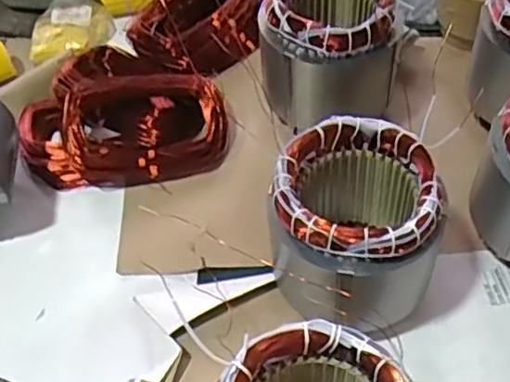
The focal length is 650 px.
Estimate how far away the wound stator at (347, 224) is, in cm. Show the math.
Opposite edges: (359, 117), (360, 331)
Real size ~ 20.0 cm
Apparent size = sqrt((360 - 359)**2 + (331 - 117)**2) = 214 px
Distance = focal length * real size / apparent size = 650 * 20.0 / 214 = 60.7 cm
